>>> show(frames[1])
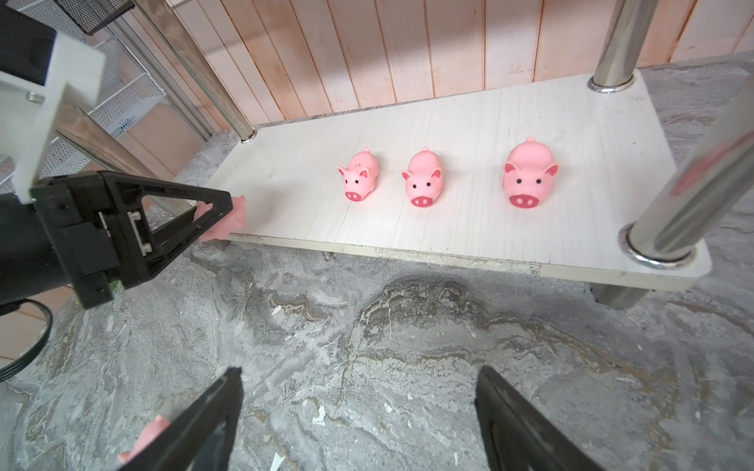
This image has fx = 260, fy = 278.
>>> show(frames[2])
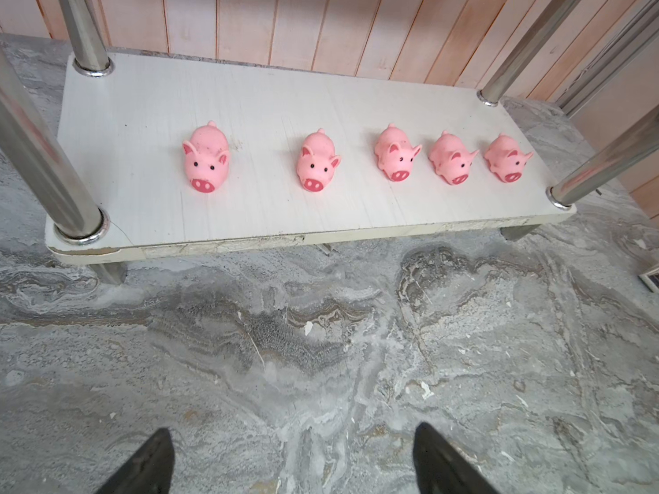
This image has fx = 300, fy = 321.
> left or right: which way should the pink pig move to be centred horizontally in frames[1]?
left
